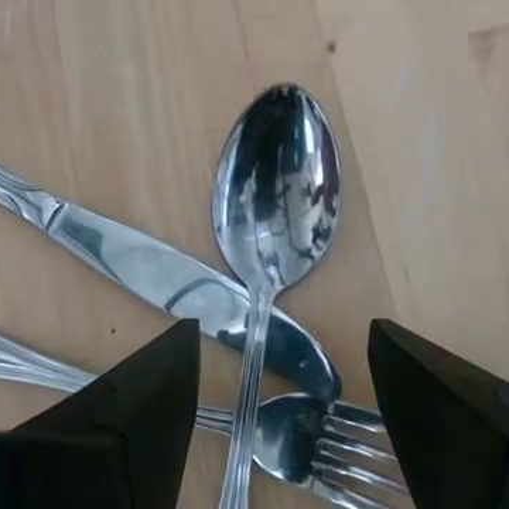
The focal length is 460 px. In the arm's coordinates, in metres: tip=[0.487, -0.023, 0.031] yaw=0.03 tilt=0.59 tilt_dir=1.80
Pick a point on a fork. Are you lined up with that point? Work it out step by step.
Fork: pixel (320, 423)
Where the gripper would land: (292, 340)
Error right in the image ≈ 0.008 m
Error up in the image ≈ -0.023 m
Image right, in the arm's axes = (cos(yaw), sin(yaw)) = (cos(0.03), sin(0.03)) = (1.000, 0.030)
Image up, in the arm's axes = (-sin(yaw), cos(yaw)) = (-0.030, 1.000)
Move = error right × image right + error up × image up = 0.008 × (1.000, 0.030) + (-0.023) × (-0.030, 1.000) = (0.009, -0.023) m
Target = tip + move = (0.487, -0.023) + (0.009, -0.023) = (0.496, -0.046) m
Distance to move = √(0.009² + (-0.023)²) = 0.025 m
Lined up (within 0.02 m)? 0.025 ≥ 0.02, so no
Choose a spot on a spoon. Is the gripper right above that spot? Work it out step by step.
Spoon: pixel (277, 185)
Where the gripper would land: (292, 340)
Error right in the image ≈ -0.003 m
Error up in the image ≈ 0.043 m
Image right, in the arm's axes = (cos(yaw), sin(yaw)) = (cos(0.03), sin(0.03)) = (1.000, 0.030)
Image up, in the arm's axes = (-sin(yaw), cos(yaw)) = (-0.030, 1.000)
Move = error right × image right + error up × image up = -0.003 × (1.000, 0.030) + 0.043 × (-0.030, 1.000) = (-0.004, 0.043) m
Target = tip + move = (0.487, -0.023) + (-0.004, 0.043) = (0.483, 0.020) m
Distance to move = √((-0.004)² + 0.043²) = 0.043 m
Lined up (within 0.02 m)? 0.043 ≥ 0.02, so no
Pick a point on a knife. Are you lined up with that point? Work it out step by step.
Knife: pixel (88, 248)
Where the gripper would land: (292, 340)
Error right in the image ≈ -0.065 m
Error up in the image ≈ 0.030 m
Image right, in the arm's axes = (cos(yaw), sin(yaw)) = (cos(0.03), sin(0.03)) = (1.000, 0.030)
Image up, in the arm's axes = (-sin(yaw), cos(yaw)) = (-0.030, 1.000)
Move = error right × image right + error up × image up = -0.065 × (1.000, 0.030) + 0.030 × (-0.030, 1.000) = (-0.066, 0.028) m
Target = tip + move = (0.487, -0.023) + (-0.066, 0.028) = (0.421, 0.005) m
Distance to move = √((-0.066)² + 0.028²) = 0.072 m
Lined up (within 0.02 m)? 0.072 ≥ 0.02, so no
